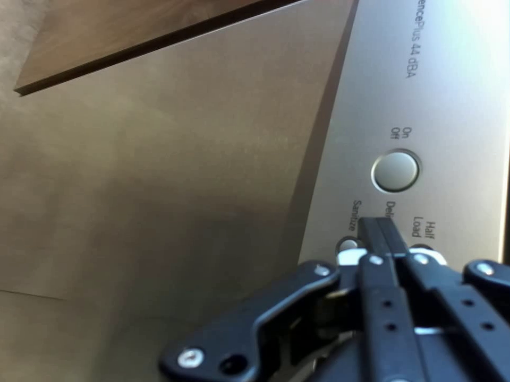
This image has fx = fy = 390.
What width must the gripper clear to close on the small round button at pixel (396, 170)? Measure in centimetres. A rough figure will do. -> 2
